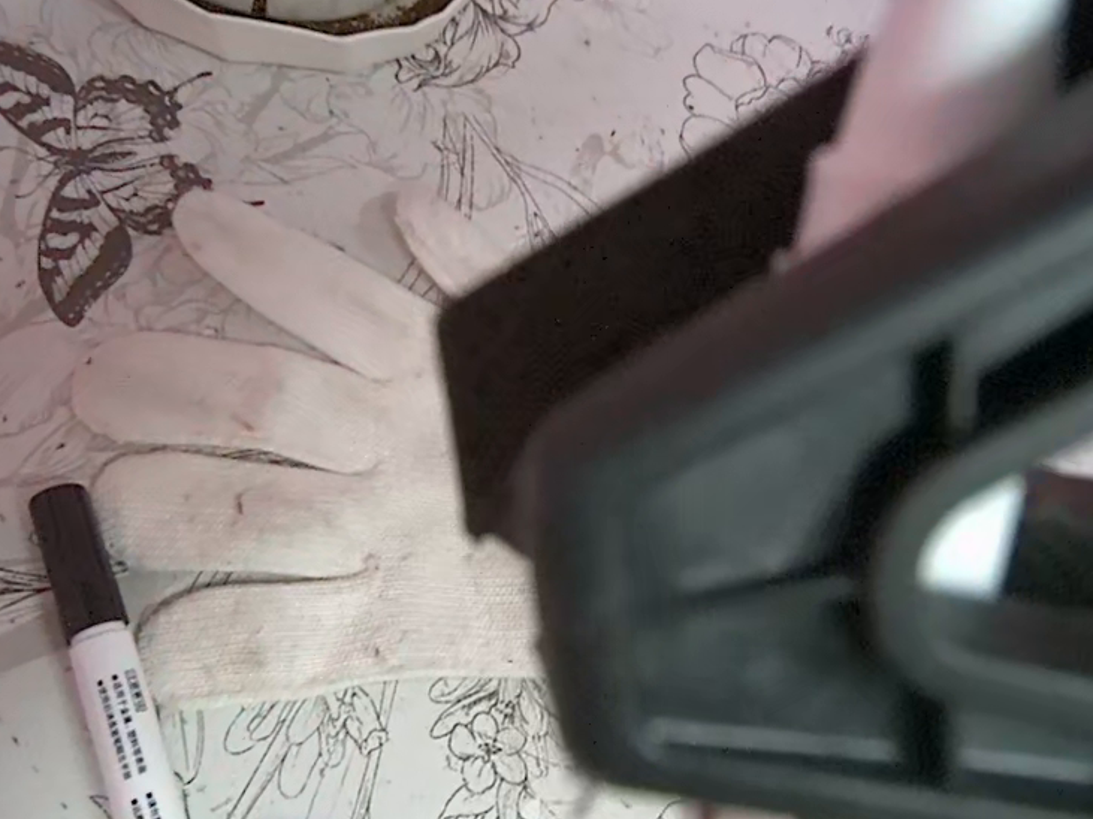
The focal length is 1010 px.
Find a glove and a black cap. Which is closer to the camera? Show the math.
Glove: at (393, 600), depth ≈ 26.8 cm
Black cap: at (65, 531), depth ≈ 23.5 cm
Comparison: 23.5 < 26.8
Closer: black cap
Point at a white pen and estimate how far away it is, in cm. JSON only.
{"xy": [105, 655], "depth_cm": 22.8}
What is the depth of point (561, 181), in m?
0.353
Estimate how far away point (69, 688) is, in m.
0.235
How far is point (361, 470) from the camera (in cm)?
27.8
